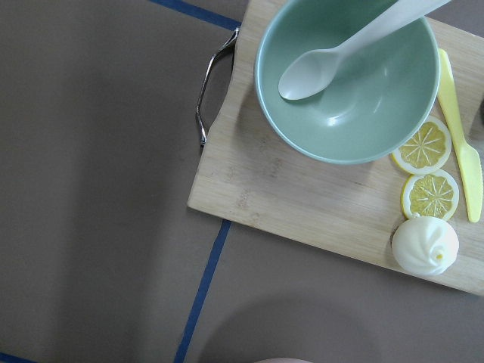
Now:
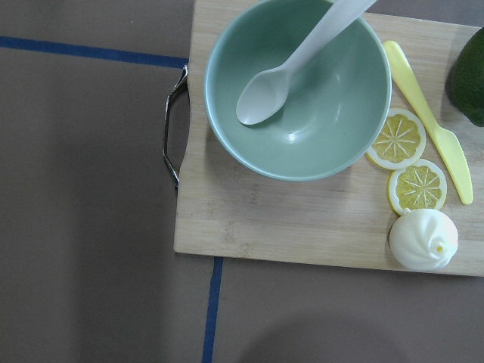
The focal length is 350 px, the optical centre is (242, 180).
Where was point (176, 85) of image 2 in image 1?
[224, 45]
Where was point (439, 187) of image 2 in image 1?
[450, 200]
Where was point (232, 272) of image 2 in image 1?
[237, 238]
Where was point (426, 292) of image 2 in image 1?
[414, 296]
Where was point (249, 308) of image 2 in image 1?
[246, 275]
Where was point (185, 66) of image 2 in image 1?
[237, 29]
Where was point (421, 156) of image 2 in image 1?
[441, 167]
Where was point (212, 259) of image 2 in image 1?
[221, 221]
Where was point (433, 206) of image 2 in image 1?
[441, 217]
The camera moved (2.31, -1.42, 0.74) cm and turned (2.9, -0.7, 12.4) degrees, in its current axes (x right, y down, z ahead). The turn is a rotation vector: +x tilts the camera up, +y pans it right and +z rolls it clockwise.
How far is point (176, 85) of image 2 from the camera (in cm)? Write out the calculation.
In image 1: (224, 45)
Lens distortion: small
With the camera's turn undone = (224, 45) rotated by (-2.9, 0.7, -12.4) degrees = (202, 71)
Shift in x = 202 - 176 = 26 px
Pixels from centre = 202 - 242 = -40 px
Depth = (focal length × move right - pixels from centre × move ahead) / shift = (350 × 2.31 - (-40) × 0.74) / 26 = (808.5 - (-29.6)) / 26 = 838.1 / 26 = 32.2 cm
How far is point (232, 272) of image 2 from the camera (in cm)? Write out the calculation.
In image 1: (237, 238)
Lens distortion: small
With the camera's turn undone = (237, 238) rotated by (-2.9, 0.7, -12.4) degrees = (256, 255)
Shift in x = 256 - 232 = 24 px
Pixels from centre = 256 - 242 = 14 px
Depth = (focal length × move right - pixels from centre × move ahead) / shift = (350 × 2.31 - 14 × 0.74) / 24 = (808.5 - 10.36) / 24 = 798.14 / 24 = 33.3 cm
